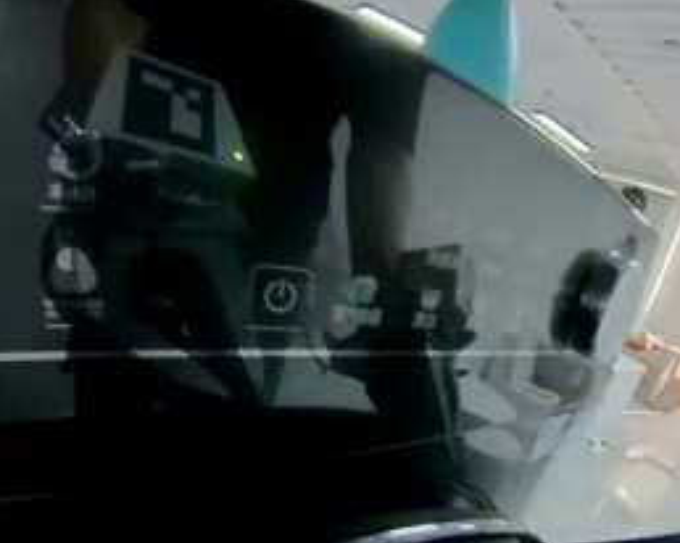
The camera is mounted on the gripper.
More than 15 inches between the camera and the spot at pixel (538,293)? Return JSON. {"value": false}
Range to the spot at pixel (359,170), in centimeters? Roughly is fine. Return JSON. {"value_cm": 11}
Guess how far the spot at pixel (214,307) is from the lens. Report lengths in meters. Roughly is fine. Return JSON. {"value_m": 0.11}
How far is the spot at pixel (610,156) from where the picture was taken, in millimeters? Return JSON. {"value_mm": 5044}
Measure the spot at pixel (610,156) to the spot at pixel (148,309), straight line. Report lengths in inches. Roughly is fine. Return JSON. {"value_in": 252}
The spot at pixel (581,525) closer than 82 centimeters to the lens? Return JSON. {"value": false}
